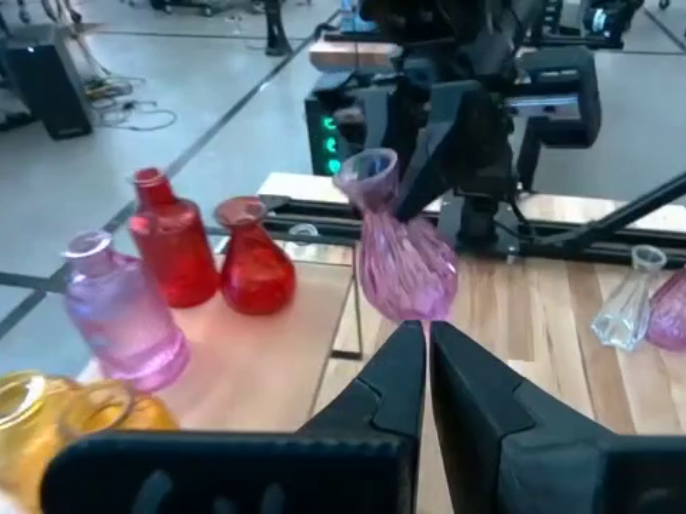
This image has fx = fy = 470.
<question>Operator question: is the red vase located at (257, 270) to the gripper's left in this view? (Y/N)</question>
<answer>Y.</answer>
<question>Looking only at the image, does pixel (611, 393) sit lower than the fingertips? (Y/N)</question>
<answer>Y.</answer>
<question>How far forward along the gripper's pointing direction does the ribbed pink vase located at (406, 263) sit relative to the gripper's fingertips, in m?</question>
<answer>Around 0.149 metres.</answer>
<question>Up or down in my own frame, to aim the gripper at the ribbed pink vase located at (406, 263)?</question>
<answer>Down.</answer>
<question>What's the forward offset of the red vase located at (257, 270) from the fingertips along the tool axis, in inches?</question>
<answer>Around 11.0 inches.</answer>
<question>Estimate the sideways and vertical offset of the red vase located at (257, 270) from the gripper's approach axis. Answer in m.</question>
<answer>0.125 metres to the left; 0.091 metres down.</answer>
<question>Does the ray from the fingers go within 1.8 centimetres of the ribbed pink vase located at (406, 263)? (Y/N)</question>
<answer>N.</answer>
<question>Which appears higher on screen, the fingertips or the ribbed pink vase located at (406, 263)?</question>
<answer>The ribbed pink vase located at (406, 263).</answer>
